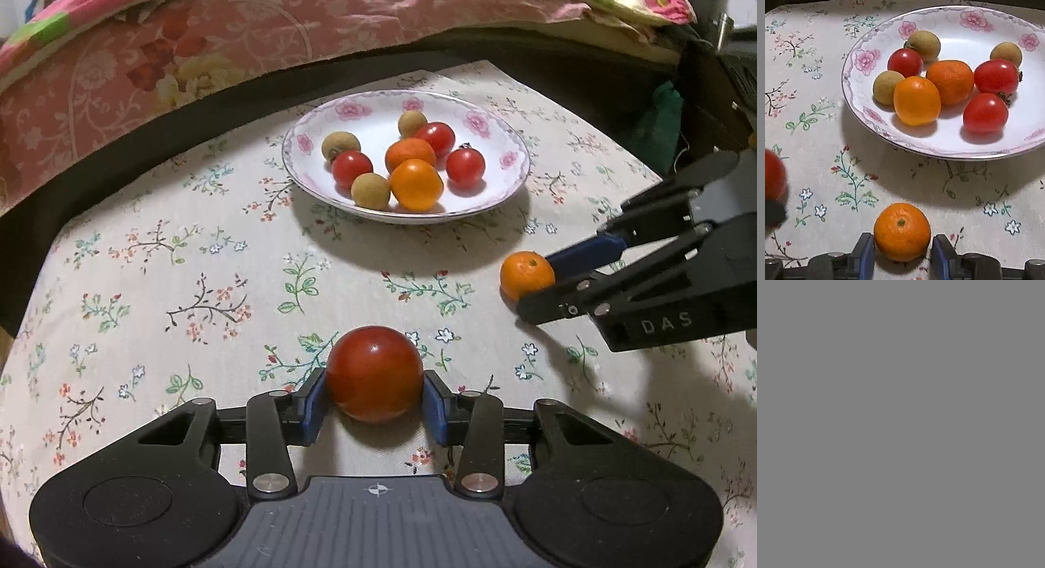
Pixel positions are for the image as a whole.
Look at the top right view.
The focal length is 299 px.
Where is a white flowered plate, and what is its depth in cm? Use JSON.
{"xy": [1039, 103], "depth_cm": 19.9}
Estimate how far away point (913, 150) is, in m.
0.162
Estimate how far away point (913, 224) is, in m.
0.147
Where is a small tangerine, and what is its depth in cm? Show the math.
Location: (902, 231)
Opposite edges: (888, 206), (915, 259)
Size in pixels = √((915 - 888)² + (259 - 206)²) = 59 px
Actual size ≈ 3.1 cm
Distance from the camera = focal length · actual size / size in pixels = 299 · 3.1 / 59 = 15.7 cm
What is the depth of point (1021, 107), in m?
0.203
